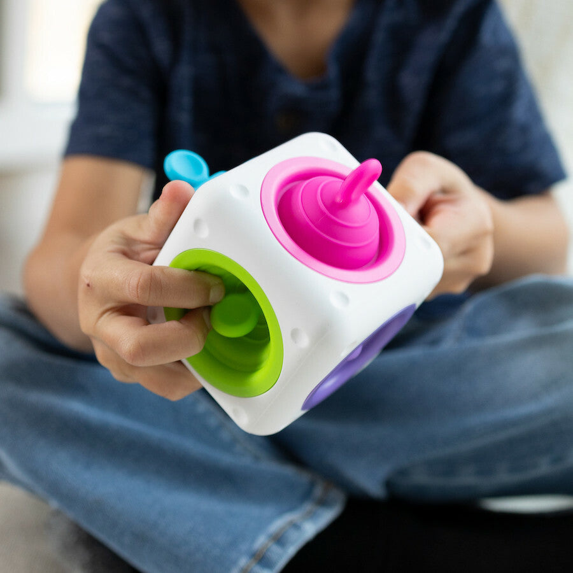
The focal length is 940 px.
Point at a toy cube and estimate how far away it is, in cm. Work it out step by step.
Location: (297, 275)
Endpoints: (241, 426), (346, 151)
Apparent size = √((346 - 241)² + (426 - 151)²) = 294 px
Real size ≈ 12.1 cm
Depth = focal length × real size / apparent size = 940 × 12.1 / 294 = 38.7 cm
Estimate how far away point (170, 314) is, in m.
0.415
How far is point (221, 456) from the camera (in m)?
0.533
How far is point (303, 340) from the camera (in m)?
0.366
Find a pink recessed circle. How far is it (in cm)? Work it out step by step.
Location: (375, 197)
Endpoints: (267, 174), (399, 265)
Apparent size = √((399 - 267)² + (265 - 174)²) = 160 px
Real size ≈ 6.8 cm
Depth = focal length × real size / apparent size = 940 × 6.8 / 160 = 40.0 cm
